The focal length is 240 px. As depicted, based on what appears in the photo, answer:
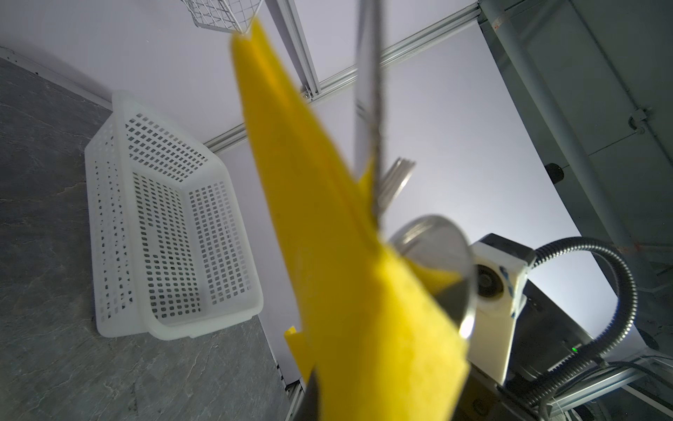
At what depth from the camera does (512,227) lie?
687 mm

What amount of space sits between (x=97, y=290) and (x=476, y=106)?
0.921m

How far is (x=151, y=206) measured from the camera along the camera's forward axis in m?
0.443

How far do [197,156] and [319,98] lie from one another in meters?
0.408

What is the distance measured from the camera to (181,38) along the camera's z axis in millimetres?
438

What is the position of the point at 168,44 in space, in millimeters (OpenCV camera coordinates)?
(-318, -280, 435)

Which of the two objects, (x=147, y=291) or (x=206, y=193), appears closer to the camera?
(x=147, y=291)

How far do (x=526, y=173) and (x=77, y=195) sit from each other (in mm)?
992

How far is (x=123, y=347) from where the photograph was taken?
30.9 cm

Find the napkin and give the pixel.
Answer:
(346, 292)

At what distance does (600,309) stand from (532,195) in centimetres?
34.0

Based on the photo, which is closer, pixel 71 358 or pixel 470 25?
pixel 71 358

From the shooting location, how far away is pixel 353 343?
65mm

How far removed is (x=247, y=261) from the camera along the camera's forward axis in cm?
50.4

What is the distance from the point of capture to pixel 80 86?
15.99 inches

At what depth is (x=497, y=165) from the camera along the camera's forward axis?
704 mm

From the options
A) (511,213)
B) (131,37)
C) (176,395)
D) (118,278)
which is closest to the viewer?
(118,278)

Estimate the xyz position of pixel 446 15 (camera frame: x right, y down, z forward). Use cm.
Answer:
(31.3, -52.7, 69.6)
